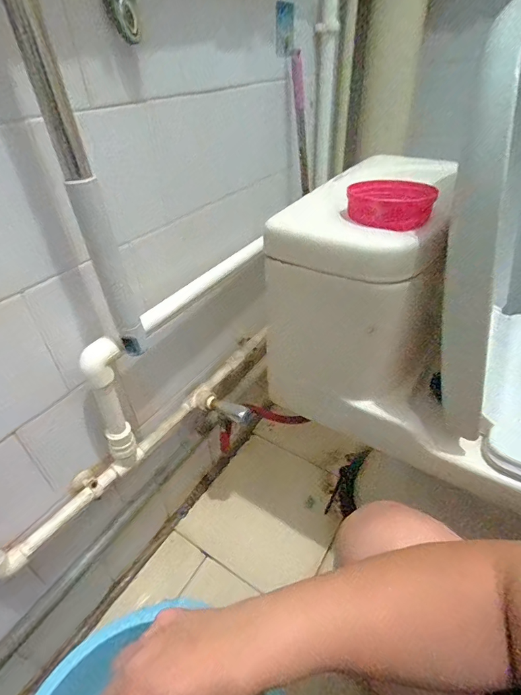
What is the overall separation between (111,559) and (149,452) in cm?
28.5

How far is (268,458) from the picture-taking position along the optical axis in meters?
0.925

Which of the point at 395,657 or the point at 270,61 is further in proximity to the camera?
the point at 270,61

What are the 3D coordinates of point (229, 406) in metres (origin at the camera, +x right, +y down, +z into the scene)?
(-0.053, 0.101, 0.649)

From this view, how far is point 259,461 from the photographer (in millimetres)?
920

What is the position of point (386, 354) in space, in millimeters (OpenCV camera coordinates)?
(152, 9, 457)

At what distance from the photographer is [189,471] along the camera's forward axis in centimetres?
85.2

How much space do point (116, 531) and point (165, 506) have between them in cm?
19.2

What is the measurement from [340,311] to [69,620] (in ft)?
2.308

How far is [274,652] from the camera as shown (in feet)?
0.848

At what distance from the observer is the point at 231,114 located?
0.750m

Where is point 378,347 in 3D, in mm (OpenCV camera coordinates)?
(142, 0, 454)

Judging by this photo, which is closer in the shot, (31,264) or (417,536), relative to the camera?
(417,536)

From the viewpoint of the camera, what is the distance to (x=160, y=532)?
0.798 meters

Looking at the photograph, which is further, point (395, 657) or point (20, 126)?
point (20, 126)

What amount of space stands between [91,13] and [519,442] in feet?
2.164

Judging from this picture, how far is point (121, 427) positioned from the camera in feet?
1.761

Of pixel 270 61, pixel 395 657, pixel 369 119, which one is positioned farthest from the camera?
pixel 369 119

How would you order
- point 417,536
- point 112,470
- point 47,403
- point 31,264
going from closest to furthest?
point 417,536
point 31,264
point 47,403
point 112,470

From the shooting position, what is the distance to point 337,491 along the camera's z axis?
872mm

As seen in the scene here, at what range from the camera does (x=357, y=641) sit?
26.3 centimetres

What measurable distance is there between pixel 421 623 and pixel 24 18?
0.529 meters

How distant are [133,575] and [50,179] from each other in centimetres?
71.5
